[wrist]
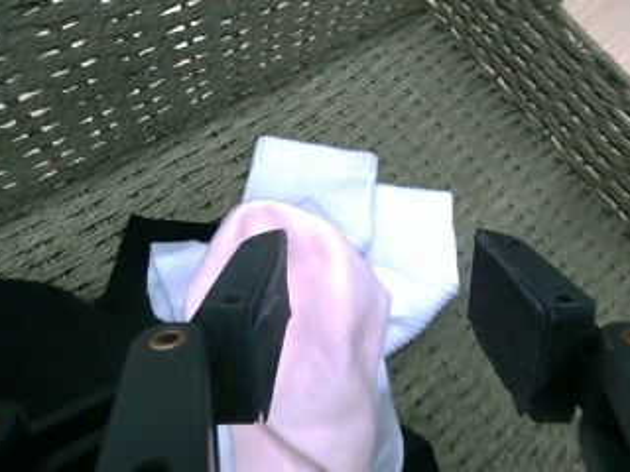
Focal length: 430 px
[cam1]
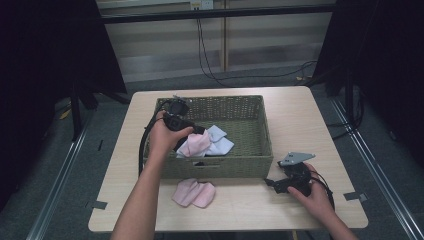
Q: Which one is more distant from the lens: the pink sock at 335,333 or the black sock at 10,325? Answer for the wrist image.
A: The black sock
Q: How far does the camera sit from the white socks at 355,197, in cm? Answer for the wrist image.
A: 22.6 centimetres
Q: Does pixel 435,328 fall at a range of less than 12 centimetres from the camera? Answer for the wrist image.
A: No
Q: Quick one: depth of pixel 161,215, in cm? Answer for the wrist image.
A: 22.6 centimetres
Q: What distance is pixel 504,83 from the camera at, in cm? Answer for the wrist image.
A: 29.4 centimetres
